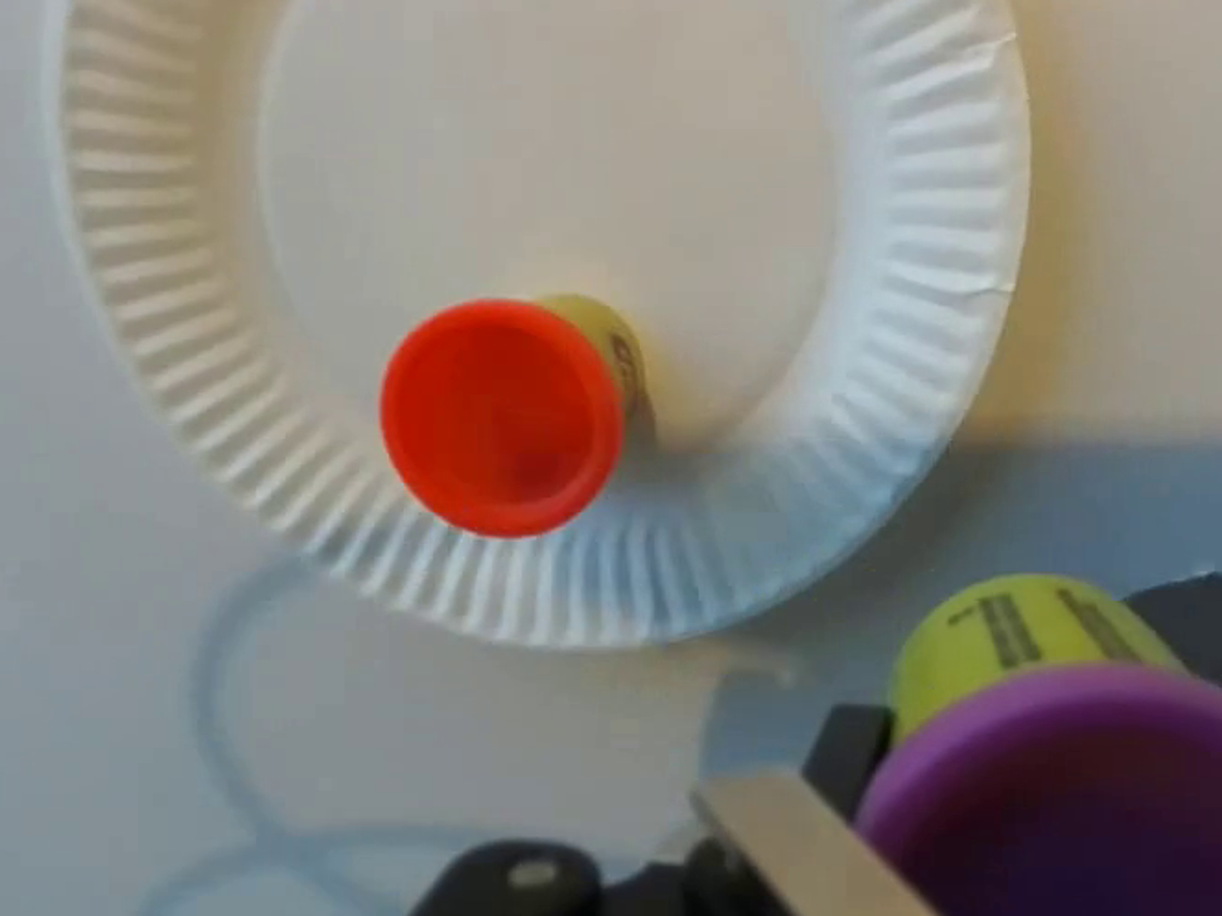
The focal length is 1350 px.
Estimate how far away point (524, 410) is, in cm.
28.5
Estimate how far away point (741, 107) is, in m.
0.301
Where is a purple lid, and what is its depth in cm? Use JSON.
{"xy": [1103, 813], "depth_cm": 12.7}
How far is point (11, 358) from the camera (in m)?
0.357
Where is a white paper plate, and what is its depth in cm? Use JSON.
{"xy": [677, 118], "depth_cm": 30.4}
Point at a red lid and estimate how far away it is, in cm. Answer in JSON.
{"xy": [496, 404], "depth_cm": 28.5}
